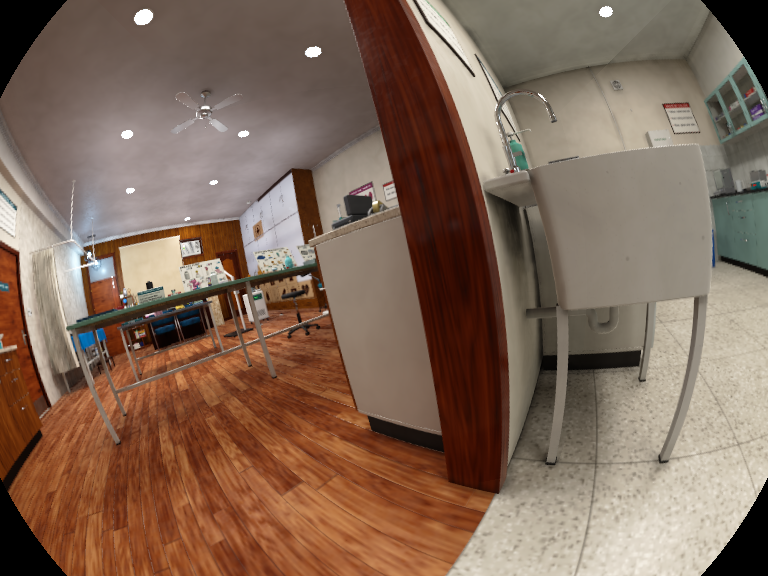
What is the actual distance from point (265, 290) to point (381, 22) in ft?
24.818

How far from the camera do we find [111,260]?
4.206 metres

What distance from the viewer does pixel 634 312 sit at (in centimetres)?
78.2

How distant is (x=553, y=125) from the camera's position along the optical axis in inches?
96.90

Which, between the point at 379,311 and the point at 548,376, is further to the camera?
the point at 548,376

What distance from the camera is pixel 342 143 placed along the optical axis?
15.067 feet

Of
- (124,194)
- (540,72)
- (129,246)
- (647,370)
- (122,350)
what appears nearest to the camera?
(647,370)

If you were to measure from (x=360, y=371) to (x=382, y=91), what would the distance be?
936mm

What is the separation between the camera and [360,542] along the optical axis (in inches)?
18.21

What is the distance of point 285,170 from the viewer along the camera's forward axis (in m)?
5.157

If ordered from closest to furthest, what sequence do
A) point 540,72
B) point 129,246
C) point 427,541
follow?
point 427,541 < point 540,72 < point 129,246

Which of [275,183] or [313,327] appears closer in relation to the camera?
[313,327]

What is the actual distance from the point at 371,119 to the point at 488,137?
4.001 m

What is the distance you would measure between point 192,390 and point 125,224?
234.40 inches

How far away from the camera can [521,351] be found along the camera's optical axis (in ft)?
2.401

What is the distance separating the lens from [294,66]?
6.884 ft

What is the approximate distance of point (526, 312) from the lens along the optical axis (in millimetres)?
791

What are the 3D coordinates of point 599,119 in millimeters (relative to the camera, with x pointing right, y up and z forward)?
(2825, 2209, 2012)

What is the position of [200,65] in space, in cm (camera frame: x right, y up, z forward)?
(-191.8, 232.5, 147.0)

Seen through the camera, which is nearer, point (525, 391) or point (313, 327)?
point (525, 391)

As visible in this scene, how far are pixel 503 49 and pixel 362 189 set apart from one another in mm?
3514

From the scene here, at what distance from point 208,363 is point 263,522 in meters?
2.651

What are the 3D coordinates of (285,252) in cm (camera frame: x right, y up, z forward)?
(-104.3, 37.6, 258.1)
